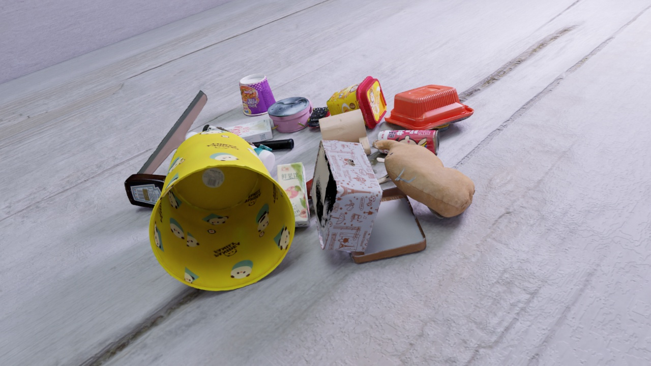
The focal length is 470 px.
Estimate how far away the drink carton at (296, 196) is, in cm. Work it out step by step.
Edge pixels: (289, 163), (298, 227)
Real size parallel to the image plane ≈ 12.5 cm
Size in the image = √((298 − 289)² + (227 − 163)²) = 65 px
Distance = focal length × real size ÷ size in the image = 470 × 12.5 ÷ 65 = 90.4 cm
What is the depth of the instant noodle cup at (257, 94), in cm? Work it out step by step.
Edge pixels: (257, 73), (257, 115)
Real size parallel to the image plane ≈ 12.7 cm
Size in the image = 115 − 73 = 42 px
Distance = focal length × real size ÷ size in the image = 470 × 12.7 ÷ 42 = 142.1 cm
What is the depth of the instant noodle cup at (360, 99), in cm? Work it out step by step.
Edge pixels: (326, 103), (386, 103)
Real size parallel to the image plane ≈ 15.6 cm
Size in the image = 386 − 326 = 60 px
Distance = focal length × real size ÷ size in the image = 470 × 15.6 ÷ 60 = 122.2 cm
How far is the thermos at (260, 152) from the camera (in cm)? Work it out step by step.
Edge pixels: (189, 132), (275, 165)
Real size parallel to the image plane ≈ 21.6 cm
Size in the image = √((275 − 189)² + (165 − 132)²) = 92 px
Distance = focal length × real size ÷ size in the image = 470 × 21.6 ÷ 92 = 110.3 cm
